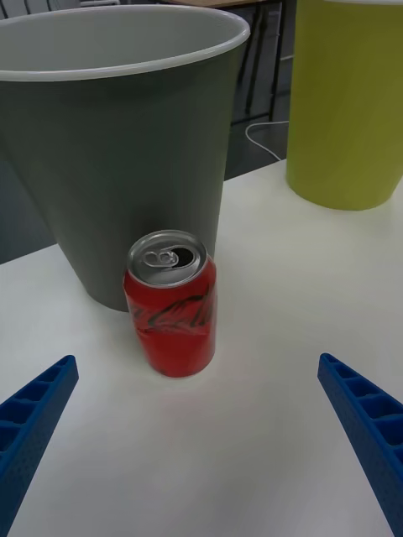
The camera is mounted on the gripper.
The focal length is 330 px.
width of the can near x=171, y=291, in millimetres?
62 millimetres

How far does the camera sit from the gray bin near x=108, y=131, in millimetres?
189 millimetres

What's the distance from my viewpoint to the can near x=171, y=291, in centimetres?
20.6 centimetres

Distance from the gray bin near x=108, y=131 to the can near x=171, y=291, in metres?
0.101 metres

